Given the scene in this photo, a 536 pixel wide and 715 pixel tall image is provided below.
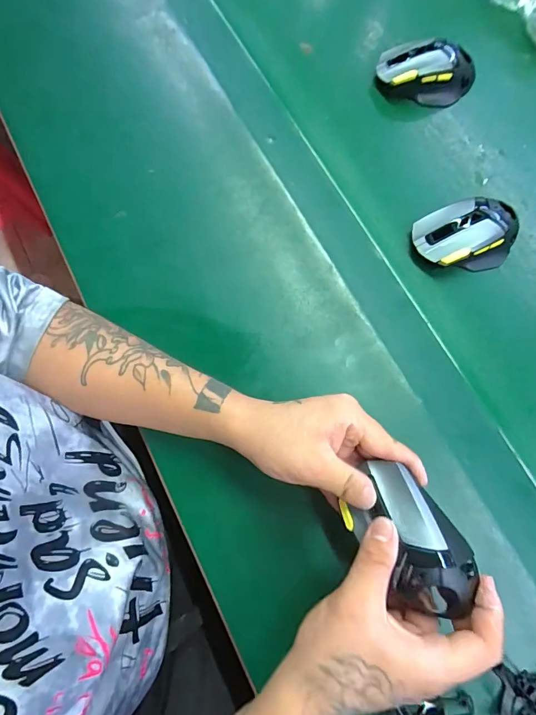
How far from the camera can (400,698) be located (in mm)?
231

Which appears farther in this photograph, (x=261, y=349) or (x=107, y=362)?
(x=261, y=349)

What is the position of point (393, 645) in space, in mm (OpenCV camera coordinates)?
(77, 176, 234)

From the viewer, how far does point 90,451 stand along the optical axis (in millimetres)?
341

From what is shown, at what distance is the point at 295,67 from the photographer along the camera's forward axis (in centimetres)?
100.7

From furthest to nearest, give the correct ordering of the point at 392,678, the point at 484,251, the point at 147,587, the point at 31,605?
the point at 484,251 → the point at 147,587 → the point at 31,605 → the point at 392,678

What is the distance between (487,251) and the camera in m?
0.38

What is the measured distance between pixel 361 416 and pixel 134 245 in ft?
1.00

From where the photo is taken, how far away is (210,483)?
0.37m

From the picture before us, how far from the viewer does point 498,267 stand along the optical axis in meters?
0.40

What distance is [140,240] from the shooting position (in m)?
0.42

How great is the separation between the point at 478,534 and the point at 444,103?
46.9 centimetres

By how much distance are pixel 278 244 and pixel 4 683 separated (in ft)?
1.30

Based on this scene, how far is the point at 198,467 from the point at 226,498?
0.04m

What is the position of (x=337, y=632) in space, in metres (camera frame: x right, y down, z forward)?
(0.044, 0.172, 0.240)

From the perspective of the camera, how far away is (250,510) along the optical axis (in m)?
0.37

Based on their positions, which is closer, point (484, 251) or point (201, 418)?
point (201, 418)

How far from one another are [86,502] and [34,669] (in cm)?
11.9

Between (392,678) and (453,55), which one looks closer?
(392,678)

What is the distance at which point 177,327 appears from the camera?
0.40 metres

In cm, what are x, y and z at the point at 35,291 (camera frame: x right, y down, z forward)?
(-20.3, -5.7, 33.4)

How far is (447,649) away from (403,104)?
52.9 cm

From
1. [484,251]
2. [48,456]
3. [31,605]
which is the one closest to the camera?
[31,605]
